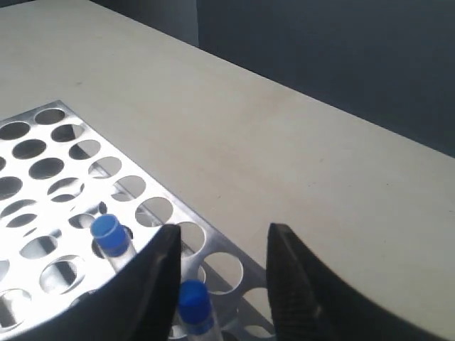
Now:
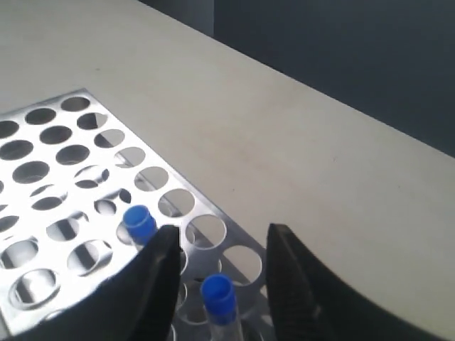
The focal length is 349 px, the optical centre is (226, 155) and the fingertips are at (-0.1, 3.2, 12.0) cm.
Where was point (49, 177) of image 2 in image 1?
[21, 192]
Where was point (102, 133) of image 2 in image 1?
[77, 144]
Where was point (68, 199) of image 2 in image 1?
[41, 214]
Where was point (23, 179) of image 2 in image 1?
out of view
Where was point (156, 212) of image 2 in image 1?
[132, 221]
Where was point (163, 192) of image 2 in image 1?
[141, 201]
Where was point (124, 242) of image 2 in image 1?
[98, 256]
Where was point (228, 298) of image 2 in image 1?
[205, 306]
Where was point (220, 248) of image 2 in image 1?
[201, 255]
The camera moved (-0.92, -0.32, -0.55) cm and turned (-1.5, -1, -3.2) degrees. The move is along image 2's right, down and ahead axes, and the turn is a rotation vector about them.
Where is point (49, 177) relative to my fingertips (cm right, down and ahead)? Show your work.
Match in image 1: (21, 192)
Lens distortion: small
Corrected for the turn = (21, 192) rotated by (1.5, 1, 3.2) degrees = (28, 171)
Parallax in x = 28 - 49 = -21 px
Pixels from centre = 28 - 226 = -198 px
Depth = (focal length · move right - pixels from centre · move ahead) / parallax = (349 · (-0.92) - (-198) · (-0.55)) / (-21) = (-321.08 - 108.9) / (-21) = -429.98 / (-21) = 20.5 cm
Right of the camera = (x - centre x) · depth / focal length = (49 - 226) · 20.5 / 349 = -10.4 cm
Down from the camera = (y - centre y) · depth / focal length = (177 - 155) · 20.5 / 349 = 1.3 cm
Offset = (right, down, depth) - fingertips = (-10.4, 1.3, 20.5) - (-0.1, 3.2, 12.0) = (-10.3, -1.9, 8.5) cm
Between the fingers? no
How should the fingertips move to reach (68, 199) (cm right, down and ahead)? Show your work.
Match in image 1: (41, 214)
Lens distortion: small
Corrected for the turn = (41, 214) rotated by (1.5, 1, 3.2) degrees = (47, 194)
Parallax in x = 47 - 68 = -21 px
Pixels from centre = 47 - 226 = -179 px
Depth = (focal length · move right - pixels from centre · move ahead) / parallax = (349 · (-0.92) - (-179) · (-0.55)) / (-21) = (-321.08 - 98.45) / (-21) = -419.53 / (-21) = 20.0 cm
Right of the camera ≈ -8.9 cm
Down from the camera ≈ 2.5 cm
Offset = (right, down, depth) - fingertips = (-8.9, 2.5, 20.0) - (-0.1, 3.2, 12.0) = (-8.8, -0.7, 8.0) cm
Between the fingers? no
